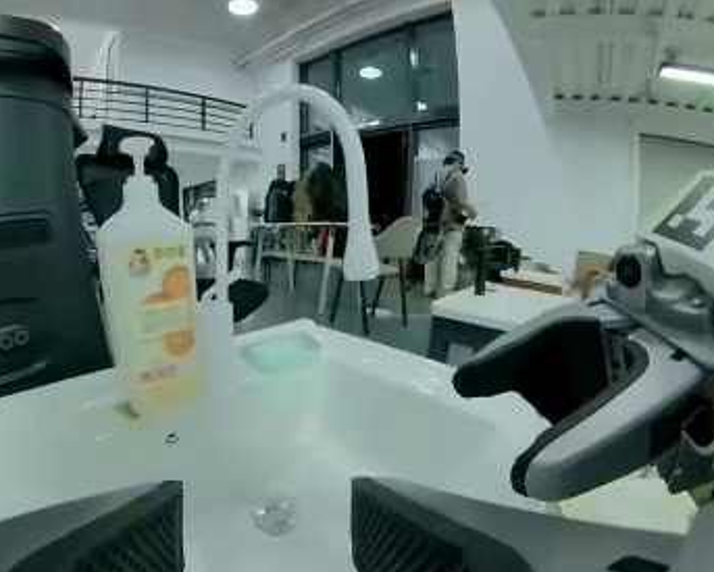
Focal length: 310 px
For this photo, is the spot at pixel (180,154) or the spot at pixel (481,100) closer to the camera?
the spot at pixel (481,100)
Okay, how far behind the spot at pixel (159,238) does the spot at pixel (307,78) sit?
~6.10 metres
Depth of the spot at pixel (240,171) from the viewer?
~6.46 metres
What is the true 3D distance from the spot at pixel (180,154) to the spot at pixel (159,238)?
~6.45 metres
